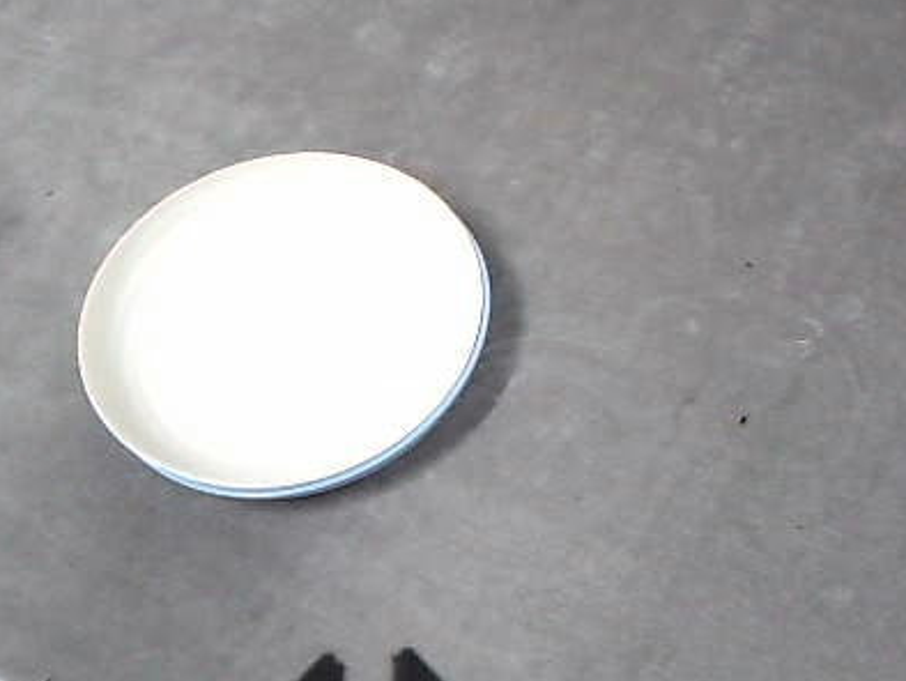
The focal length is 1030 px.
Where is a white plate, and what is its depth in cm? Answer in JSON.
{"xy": [279, 314], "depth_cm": 53.6}
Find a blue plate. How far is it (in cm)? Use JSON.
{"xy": [302, 488], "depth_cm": 46.3}
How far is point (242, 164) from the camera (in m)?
0.58
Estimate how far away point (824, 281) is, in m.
0.48
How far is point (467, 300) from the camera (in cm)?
49.8
